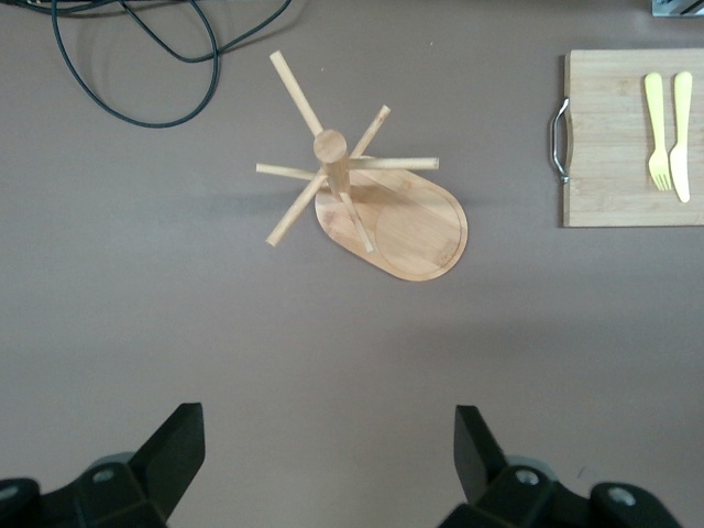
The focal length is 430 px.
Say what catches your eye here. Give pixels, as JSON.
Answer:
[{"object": "mug tree", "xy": [342, 177]}]

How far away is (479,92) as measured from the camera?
0.590m

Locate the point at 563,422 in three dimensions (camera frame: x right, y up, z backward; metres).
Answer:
(0.302, -0.224, -0.613)

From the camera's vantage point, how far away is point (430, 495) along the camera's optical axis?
61.8 cm

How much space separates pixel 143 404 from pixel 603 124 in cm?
75.5

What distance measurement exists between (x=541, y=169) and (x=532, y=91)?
0.357ft

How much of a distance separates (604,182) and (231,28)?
1.826 feet

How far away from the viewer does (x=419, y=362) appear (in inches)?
23.97

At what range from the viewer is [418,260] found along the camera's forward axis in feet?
1.945

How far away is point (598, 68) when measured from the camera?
0.574 m

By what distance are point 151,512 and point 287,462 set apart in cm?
57.9

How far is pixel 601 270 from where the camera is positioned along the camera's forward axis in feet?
1.976

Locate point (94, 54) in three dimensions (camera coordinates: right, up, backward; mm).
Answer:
(-364, 298, -588)

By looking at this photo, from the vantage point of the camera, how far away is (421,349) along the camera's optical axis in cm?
60.8

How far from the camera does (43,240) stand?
0.599 meters
